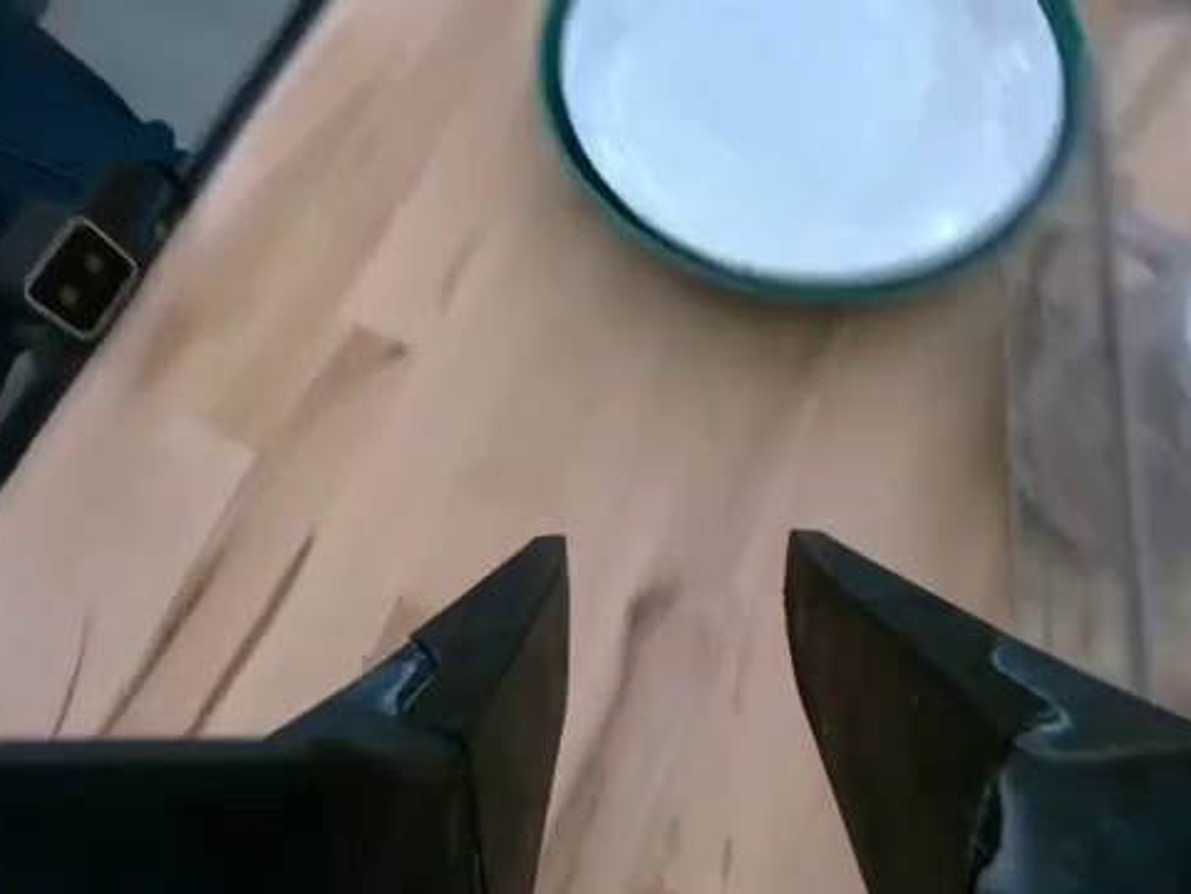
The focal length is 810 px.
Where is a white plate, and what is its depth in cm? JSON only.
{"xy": [825, 135], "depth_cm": 37.0}
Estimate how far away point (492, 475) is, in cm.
35.9
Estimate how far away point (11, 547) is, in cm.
35.7
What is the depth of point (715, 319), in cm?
37.8
